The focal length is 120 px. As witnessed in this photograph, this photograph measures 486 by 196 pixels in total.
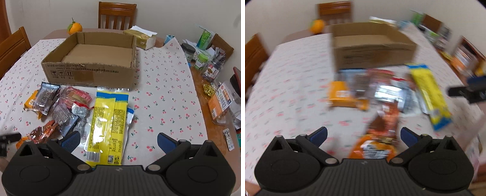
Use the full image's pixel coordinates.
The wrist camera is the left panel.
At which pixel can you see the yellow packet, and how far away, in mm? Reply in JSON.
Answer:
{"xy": [107, 123], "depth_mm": 218}

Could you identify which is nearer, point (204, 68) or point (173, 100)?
point (173, 100)

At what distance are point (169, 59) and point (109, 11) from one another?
0.945 meters

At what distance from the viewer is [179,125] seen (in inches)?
10.77

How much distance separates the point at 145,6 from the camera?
95.9 centimetres

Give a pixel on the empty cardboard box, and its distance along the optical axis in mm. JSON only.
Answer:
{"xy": [94, 73], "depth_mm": 284}

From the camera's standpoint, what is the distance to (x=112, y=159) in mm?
190

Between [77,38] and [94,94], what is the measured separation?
12.09 inches

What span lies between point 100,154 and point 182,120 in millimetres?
223

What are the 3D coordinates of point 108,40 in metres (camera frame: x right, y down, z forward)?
(-0.048, -0.238, 0.450)

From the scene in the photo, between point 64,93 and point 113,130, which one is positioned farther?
point 64,93

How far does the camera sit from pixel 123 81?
0.299m

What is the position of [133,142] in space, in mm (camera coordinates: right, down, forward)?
(28, 93, 237)

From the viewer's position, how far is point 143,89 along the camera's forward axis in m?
0.338

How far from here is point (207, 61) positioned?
16.16 inches

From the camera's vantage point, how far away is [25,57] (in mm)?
416

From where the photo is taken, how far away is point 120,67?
26.5 cm

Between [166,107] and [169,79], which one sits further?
[169,79]

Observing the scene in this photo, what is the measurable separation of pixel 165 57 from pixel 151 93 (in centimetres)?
25.0
